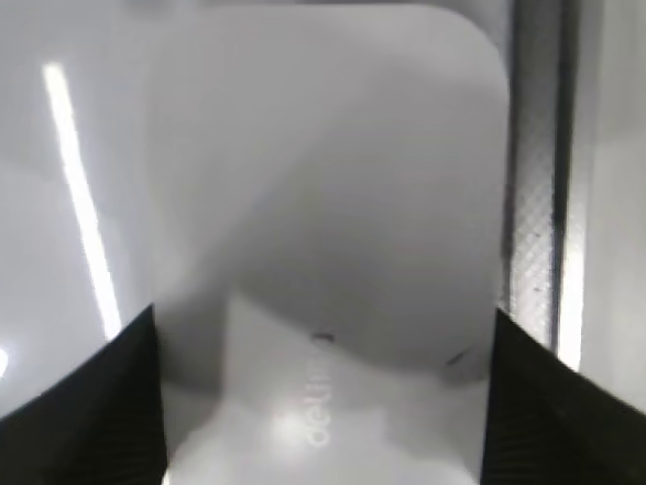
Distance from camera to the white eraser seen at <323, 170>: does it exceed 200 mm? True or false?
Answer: false
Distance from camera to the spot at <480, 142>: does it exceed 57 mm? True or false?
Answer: true
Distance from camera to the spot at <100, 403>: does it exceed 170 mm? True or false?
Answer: false
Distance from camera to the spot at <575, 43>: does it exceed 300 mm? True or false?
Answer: false
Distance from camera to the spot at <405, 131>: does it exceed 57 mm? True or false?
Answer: true
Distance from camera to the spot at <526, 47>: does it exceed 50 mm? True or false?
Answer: true
